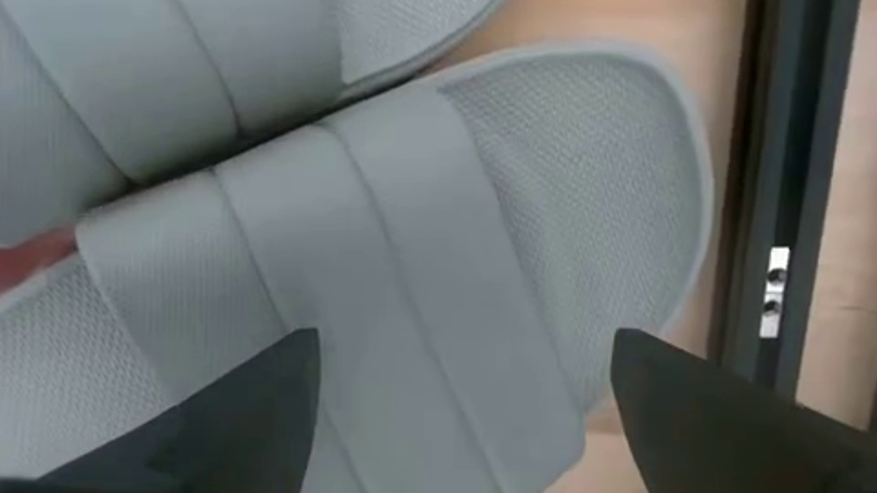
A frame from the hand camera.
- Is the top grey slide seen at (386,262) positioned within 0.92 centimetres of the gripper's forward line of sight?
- no
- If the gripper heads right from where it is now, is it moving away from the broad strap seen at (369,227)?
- yes
